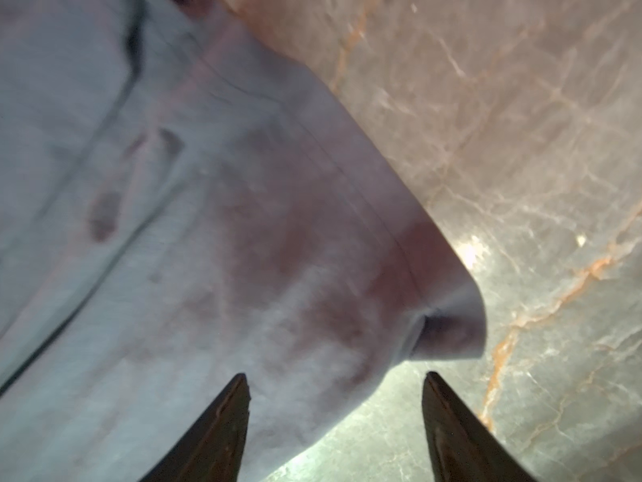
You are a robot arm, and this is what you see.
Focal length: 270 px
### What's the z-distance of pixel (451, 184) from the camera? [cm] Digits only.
10.8

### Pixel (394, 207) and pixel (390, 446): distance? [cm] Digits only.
11.6

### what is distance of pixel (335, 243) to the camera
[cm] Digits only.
12.0

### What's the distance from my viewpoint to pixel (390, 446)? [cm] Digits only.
13.9

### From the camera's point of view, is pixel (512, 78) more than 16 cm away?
No

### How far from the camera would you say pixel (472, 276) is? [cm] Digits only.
11.4

